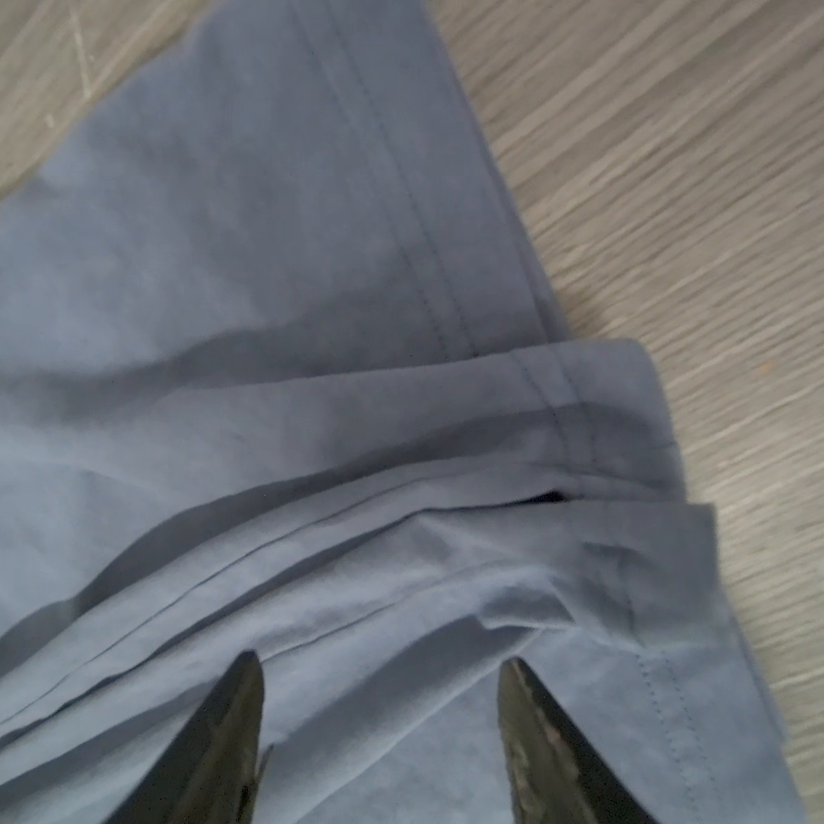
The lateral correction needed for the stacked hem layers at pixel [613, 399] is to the right.
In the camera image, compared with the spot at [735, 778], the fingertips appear higher.
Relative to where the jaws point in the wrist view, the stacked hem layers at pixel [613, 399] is 3.9 cm up.
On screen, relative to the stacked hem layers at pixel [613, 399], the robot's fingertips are lower.
